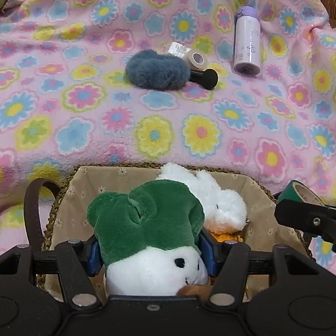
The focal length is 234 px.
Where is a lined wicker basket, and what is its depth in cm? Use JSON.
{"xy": [96, 179], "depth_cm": 26.6}
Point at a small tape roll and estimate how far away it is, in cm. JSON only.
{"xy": [198, 60], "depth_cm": 43.2}
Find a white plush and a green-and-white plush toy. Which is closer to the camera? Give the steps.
White plush: pixel (215, 198), depth ≈ 25.4 cm
Green-and-white plush toy: pixel (149, 223), depth ≈ 10.8 cm
Depths: 10.8 < 25.4
Closer: green-and-white plush toy
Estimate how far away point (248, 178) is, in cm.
28.9
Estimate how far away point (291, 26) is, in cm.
42.1
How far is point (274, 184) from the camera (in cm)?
29.3
